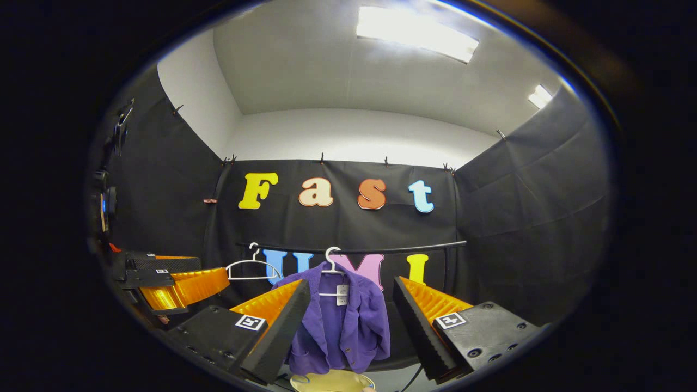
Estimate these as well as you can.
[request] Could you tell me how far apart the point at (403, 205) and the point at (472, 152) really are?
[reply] About 1.67 metres
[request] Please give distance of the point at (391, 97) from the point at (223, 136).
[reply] About 2.17 metres
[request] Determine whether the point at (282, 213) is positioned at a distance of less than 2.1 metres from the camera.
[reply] Yes
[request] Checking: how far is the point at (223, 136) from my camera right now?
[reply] About 1.57 metres
